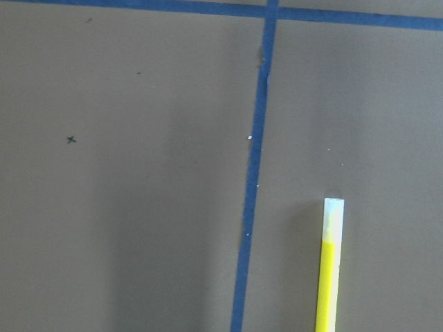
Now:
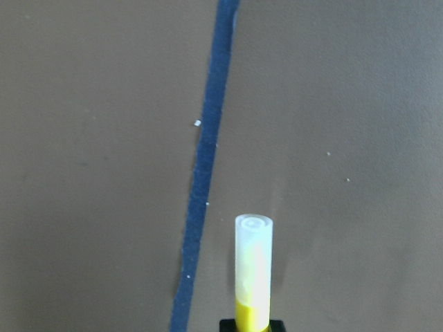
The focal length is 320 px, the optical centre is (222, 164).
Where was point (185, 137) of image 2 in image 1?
[242, 146]
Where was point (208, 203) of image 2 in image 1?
[258, 185]
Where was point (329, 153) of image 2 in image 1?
[329, 149]
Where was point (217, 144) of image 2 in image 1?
[261, 149]
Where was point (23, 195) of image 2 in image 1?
[145, 187]
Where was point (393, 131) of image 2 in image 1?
[366, 134]
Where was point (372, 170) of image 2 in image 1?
[357, 158]
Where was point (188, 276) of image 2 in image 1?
[247, 234]
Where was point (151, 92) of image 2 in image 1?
[222, 121]
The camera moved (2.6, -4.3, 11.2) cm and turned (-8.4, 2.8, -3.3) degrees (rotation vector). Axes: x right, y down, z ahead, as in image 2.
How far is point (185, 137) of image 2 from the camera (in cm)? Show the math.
In image 1: (242, 146)
Lens distortion: small
With the camera's turn undone = (242, 146) rotated by (8.4, -2.8, 3.3) degrees = (229, 99)
Shift in x = 229 − 185 = 44 px
Pixels from centre = 229 − 222 = 7 px
Depth = (focal length × move right − pixels from centre × move ahead) ÷ shift = (320 × 2.6 − 7 × 11.2) ÷ 44 = (832 − 78.4) ÷ 44 = 753.6 ÷ 44 = 17.1 cm
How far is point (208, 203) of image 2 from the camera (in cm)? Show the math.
In image 1: (258, 185)
Lens distortion: small
With the camera's turn undone = (258, 185) rotated by (8.4, -2.8, 3.3) degrees = (242, 140)
Shift in y = 140 − 203 = -63 px
Pixels from centre = 140 − 164 = -24 px
Depth = (focal length × move down − pixels from centre × move ahead) ÷ shift = (320 × (-4.3) − (-24) × 11.2) ÷ (-63) = (-1376 − (-268.8)) ÷ (-63) = -1107.2 ÷ (-63) = 17.6 cm
